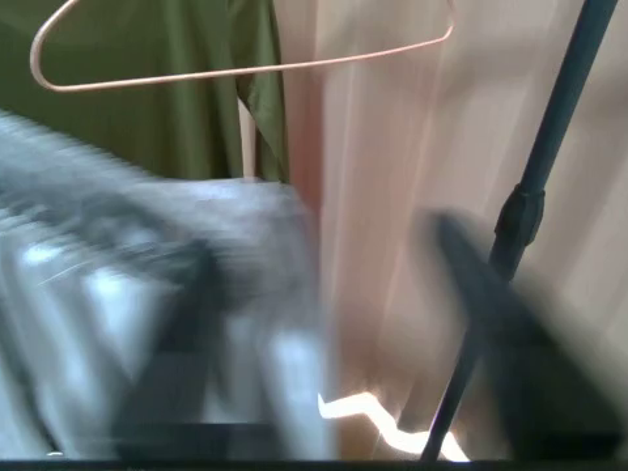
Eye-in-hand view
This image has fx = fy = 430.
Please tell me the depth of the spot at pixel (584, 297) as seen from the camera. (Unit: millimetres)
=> 737 mm
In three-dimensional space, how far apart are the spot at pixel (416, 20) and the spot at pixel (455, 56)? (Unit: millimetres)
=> 73 mm
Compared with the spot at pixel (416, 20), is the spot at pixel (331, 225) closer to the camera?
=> No
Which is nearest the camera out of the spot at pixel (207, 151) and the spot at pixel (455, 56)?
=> The spot at pixel (455, 56)
